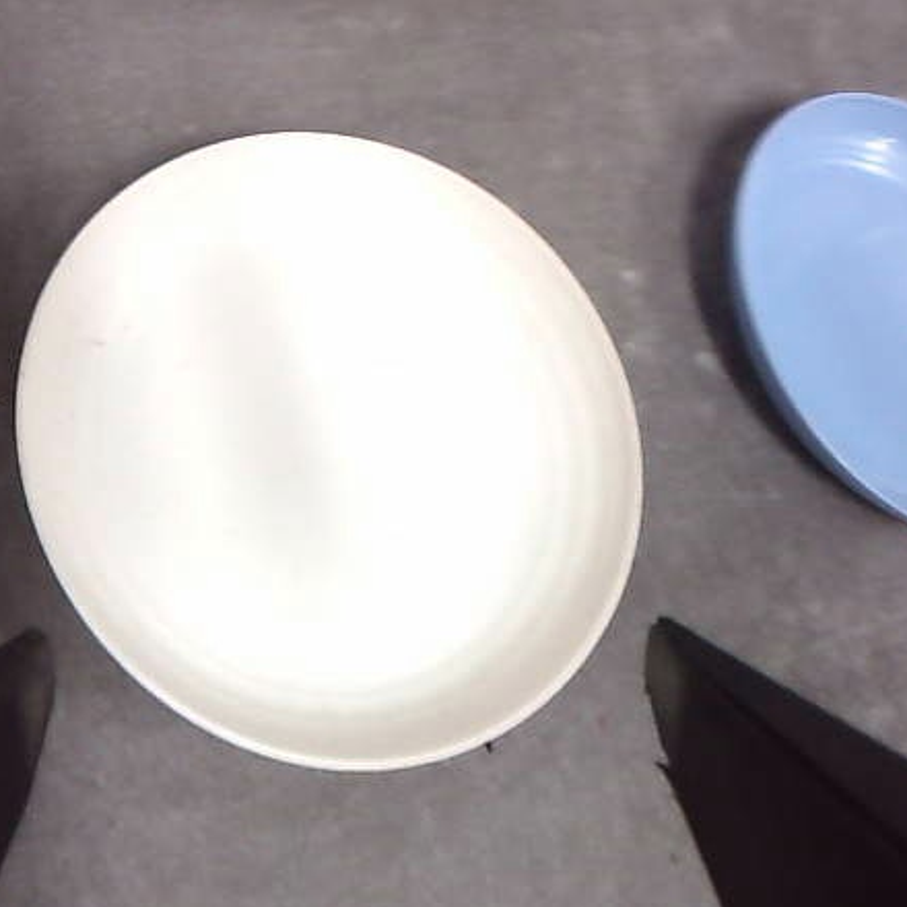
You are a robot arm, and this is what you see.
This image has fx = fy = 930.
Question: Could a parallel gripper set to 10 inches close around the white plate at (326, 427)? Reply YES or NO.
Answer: YES

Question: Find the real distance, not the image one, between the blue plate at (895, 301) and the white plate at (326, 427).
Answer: I get 27.0 centimetres.

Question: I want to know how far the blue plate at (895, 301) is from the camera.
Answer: The camera is 41.3 centimetres from the blue plate at (895, 301).

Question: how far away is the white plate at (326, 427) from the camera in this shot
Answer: I'd estimate 31.6 centimetres.

